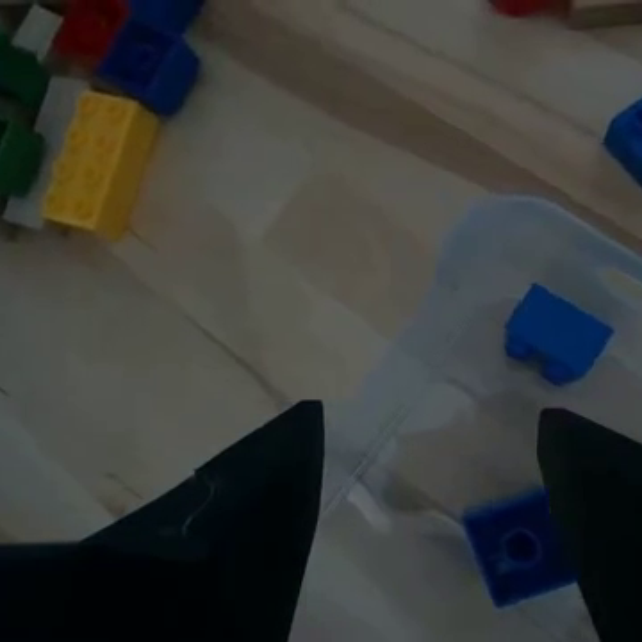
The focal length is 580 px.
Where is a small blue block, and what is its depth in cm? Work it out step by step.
Location: (150, 65)
Edges: (133, 98), (170, 35)
Size in pixels = sqrt((170 - 133)^2 + (98 - 35)^2) = 73 px
Real size ≈ 3.4 cm
Depth = focal length * real size / size in pixels = 580 * 3.4 / 73 = 27.0 cm
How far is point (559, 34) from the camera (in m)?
0.252
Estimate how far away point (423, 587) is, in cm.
23.0
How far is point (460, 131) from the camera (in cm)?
25.4
